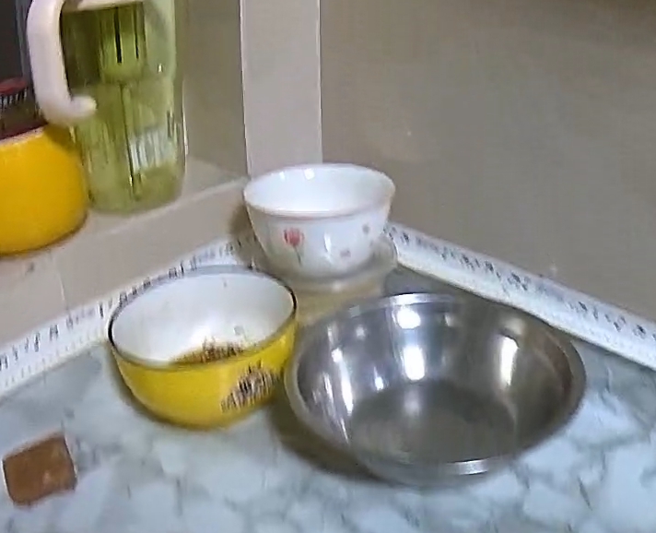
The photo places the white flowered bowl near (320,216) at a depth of 46.6 centimetres.
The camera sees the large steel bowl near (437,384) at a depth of 47.8 centimetres.
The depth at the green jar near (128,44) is 46.7 centimetres.
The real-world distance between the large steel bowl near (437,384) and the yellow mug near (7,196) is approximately 32.5 centimetres.
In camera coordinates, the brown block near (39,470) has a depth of 42.0 centimetres.
